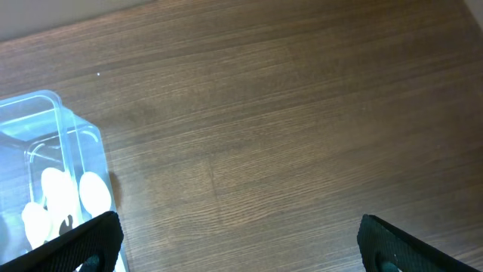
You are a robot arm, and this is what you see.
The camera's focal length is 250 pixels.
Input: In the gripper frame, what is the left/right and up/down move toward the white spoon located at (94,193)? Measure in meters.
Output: left by 0.193 meters, then down by 0.134 meters
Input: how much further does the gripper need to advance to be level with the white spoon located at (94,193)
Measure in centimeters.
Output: about 18.8 centimeters
